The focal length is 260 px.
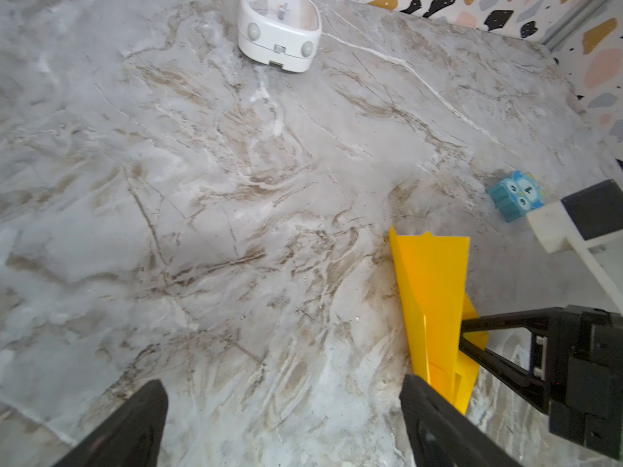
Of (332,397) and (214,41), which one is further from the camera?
(214,41)

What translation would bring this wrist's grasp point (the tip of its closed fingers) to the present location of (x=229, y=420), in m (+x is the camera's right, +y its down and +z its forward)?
(-0.048, 0.069, 0.084)

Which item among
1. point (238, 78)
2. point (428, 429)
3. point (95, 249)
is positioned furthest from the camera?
point (238, 78)

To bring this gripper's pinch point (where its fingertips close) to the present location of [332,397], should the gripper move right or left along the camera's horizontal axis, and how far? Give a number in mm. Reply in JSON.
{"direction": "right", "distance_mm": 26}

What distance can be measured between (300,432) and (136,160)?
24.8cm

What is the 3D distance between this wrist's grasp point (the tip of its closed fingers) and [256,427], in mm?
120

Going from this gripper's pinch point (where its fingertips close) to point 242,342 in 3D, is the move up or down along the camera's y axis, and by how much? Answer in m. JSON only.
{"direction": "down", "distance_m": 0.025}

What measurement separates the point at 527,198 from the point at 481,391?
0.772ft

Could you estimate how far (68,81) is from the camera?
0.221m

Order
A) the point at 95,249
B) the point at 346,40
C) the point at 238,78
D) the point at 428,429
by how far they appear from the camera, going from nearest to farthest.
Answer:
the point at 428,429, the point at 95,249, the point at 238,78, the point at 346,40

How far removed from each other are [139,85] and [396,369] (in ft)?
1.135

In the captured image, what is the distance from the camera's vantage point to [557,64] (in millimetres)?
602

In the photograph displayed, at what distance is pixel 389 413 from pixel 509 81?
55.1 cm

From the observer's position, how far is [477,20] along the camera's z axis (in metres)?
0.569

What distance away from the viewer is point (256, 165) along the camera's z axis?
0.259m

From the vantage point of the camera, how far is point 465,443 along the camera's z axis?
6.5 centimetres

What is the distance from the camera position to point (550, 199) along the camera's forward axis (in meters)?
0.415

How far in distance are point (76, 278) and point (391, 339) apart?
259 mm

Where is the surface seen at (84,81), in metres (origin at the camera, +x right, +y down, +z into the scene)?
(-0.208, -0.130, 0.227)

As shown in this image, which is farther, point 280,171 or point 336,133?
point 336,133

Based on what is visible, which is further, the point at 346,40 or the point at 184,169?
the point at 346,40

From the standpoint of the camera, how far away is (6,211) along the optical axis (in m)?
0.170

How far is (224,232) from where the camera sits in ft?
0.732

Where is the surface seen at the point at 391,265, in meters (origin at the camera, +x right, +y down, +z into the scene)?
(0.079, 0.031, 0.274)

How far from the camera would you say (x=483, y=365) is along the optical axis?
0.226 m

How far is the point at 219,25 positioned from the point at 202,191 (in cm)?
21.1

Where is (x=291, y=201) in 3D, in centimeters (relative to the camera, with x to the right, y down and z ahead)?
(-2.1, -2.8, 25.9)
